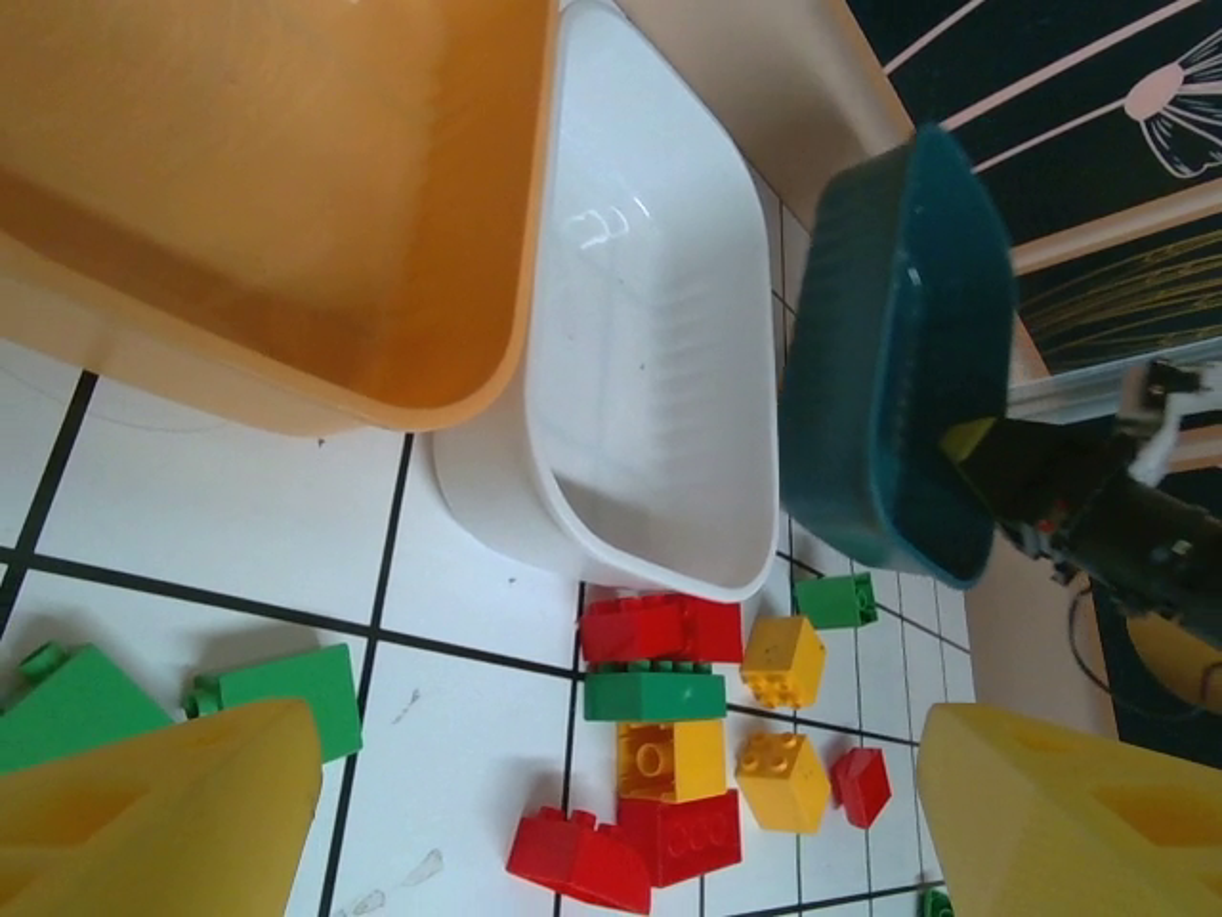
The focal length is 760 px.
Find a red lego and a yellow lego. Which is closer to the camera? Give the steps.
Red lego: pixel (579, 858), depth ≈ 25.7 cm
Yellow lego: pixel (783, 778), depth ≈ 37.8 cm
Depths: 25.7 < 37.8
Closer: red lego
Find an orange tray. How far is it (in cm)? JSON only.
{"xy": [270, 205], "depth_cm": 24.5}
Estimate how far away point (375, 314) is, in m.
0.268
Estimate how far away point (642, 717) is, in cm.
30.1
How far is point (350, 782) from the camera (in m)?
0.232
